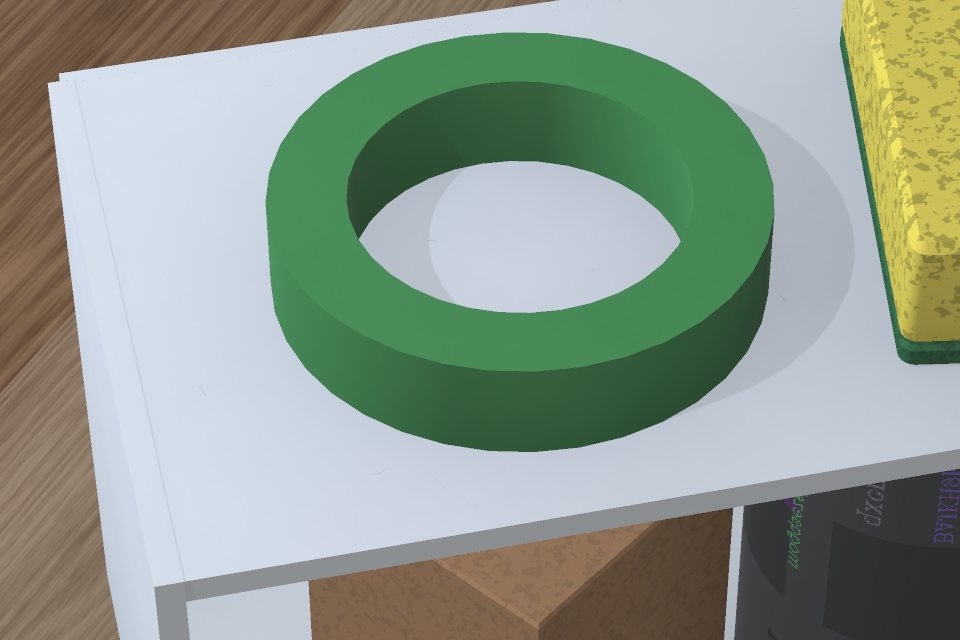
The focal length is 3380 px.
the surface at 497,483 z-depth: 27.9 inches.
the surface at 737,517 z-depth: 36.6 inches.
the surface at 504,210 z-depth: 30.4 inches.
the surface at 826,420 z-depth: 28.4 inches.
